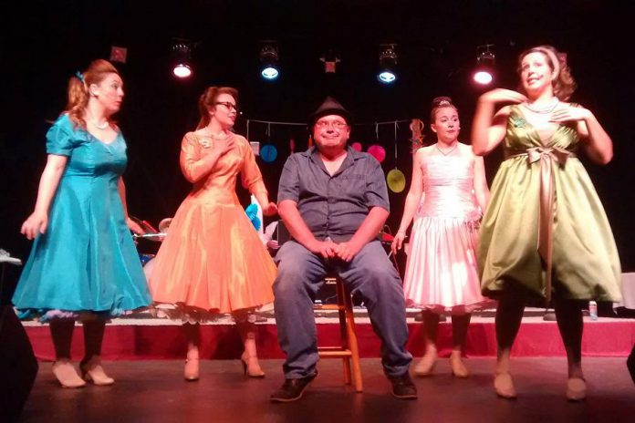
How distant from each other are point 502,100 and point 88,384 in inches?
91.7

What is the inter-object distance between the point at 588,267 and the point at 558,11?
4021mm

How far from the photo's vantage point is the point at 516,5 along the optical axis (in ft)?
19.9

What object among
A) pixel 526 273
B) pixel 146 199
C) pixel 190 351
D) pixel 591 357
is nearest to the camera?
pixel 526 273

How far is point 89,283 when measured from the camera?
10.0 feet

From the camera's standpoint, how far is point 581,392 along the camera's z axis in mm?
2691

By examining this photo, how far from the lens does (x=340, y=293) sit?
319 cm

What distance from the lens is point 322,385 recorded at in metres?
3.15

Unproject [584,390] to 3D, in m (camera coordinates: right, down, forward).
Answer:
(1.10, 0.74, 2.71)

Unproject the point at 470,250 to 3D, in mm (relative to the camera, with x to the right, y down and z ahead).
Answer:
(837, 212, 3607)

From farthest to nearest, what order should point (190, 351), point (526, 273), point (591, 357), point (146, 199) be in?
point (146, 199), point (591, 357), point (190, 351), point (526, 273)

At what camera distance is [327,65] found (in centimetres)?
725

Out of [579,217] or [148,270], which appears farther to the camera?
[148,270]

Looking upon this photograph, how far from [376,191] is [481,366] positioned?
1418 millimetres

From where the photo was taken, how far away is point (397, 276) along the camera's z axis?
2.85 m

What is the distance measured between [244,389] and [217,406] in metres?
0.43

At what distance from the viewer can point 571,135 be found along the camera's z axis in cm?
288

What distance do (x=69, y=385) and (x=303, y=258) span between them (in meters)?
1.23

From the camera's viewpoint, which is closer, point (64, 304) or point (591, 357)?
point (64, 304)

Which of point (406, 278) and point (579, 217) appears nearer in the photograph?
point (579, 217)

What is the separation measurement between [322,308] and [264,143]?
564 cm

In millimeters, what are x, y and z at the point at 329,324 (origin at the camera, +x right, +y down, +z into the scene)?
(82, 757, 4391)

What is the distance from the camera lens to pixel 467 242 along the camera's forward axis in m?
3.61
